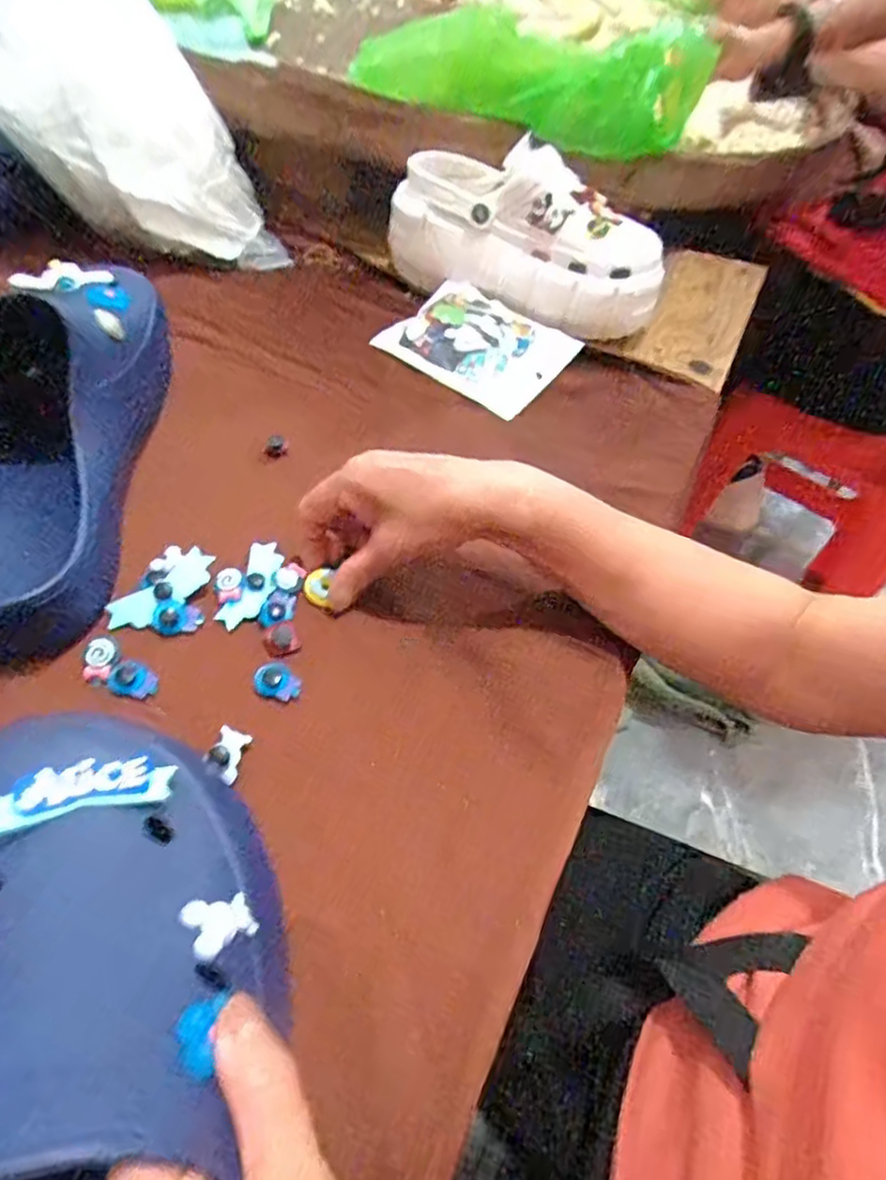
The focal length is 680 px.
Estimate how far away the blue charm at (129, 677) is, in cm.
35.4
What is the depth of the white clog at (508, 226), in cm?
60.2
